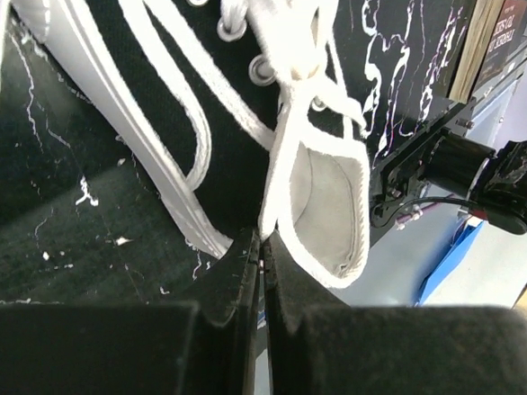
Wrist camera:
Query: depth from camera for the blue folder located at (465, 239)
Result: 82 centimeters
